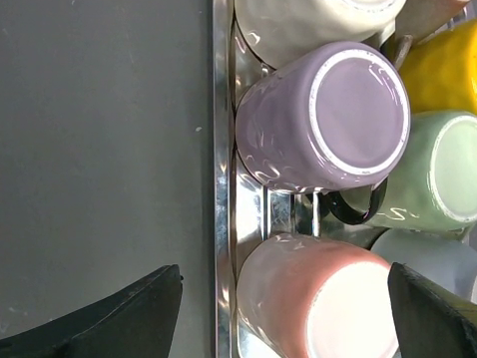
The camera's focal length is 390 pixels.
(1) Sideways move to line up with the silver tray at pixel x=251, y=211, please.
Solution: Left: 2.3 cm.
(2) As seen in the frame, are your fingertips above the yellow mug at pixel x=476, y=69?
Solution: No.
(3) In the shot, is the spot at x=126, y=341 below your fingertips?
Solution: Yes.
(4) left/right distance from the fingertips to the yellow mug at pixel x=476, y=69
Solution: Right: 13.1 cm.
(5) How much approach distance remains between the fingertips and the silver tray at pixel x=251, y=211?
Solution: 11.0 cm.
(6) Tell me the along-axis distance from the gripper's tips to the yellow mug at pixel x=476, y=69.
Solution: 17.0 cm.
